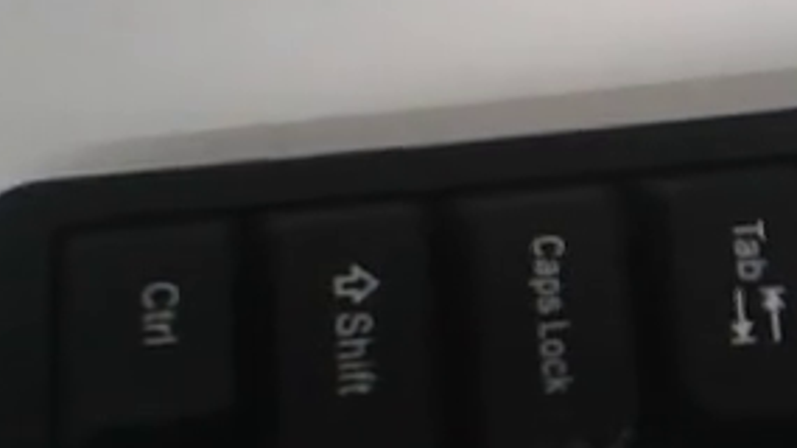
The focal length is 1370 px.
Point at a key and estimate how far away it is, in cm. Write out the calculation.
Location: (144, 292)
Opposite edges: (144, 231), (148, 430)
Size in pixels = √((148 − 144)² + (430 − 231)²) = 199 px
Real size ≈ 1.9 cm
Depth = focal length × real size ÷ size in pixels = 1370 × 1.9 ÷ 199 = 13.1 cm
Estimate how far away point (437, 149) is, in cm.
14.0
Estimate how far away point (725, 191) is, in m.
0.134
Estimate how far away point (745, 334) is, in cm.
13.0
